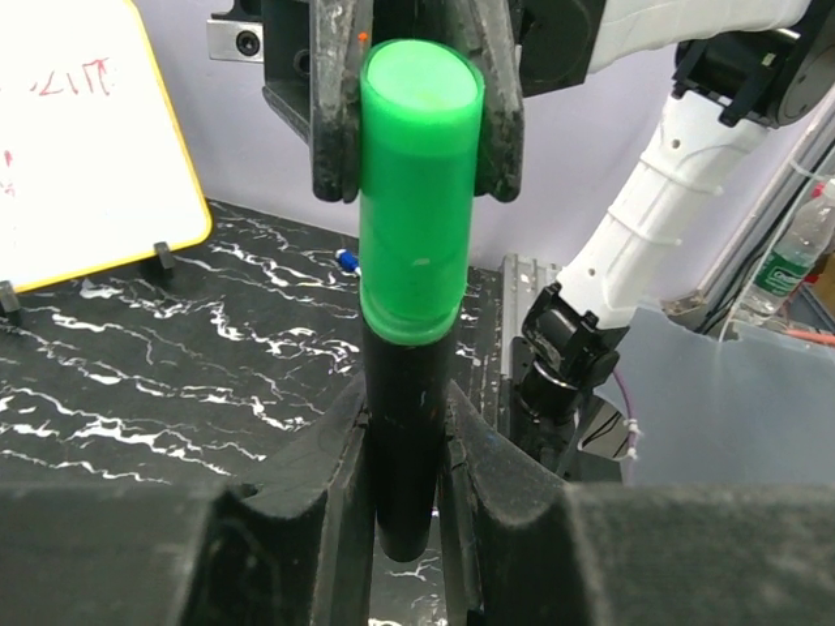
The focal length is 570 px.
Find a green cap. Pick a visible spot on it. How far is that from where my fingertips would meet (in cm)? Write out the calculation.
Where the fingertips would meet: at (406, 385), depth ≈ 14.9 cm
Green cap: at (419, 81), depth ≈ 6.7 cm
Forward = object depth - fingertip depth = 6.7 - 14.9 = -8.2 cm
Right of the fingertips ≈ 0.3 cm
Down from the fingertips ≈ -4.6 cm
Total distance = √(forward² + right² + down²) = √((-8.2)² + 0.3² + (-4.6)²) = 9.4 cm
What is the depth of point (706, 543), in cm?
3.2
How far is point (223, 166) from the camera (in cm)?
80.1
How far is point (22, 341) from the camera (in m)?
0.52
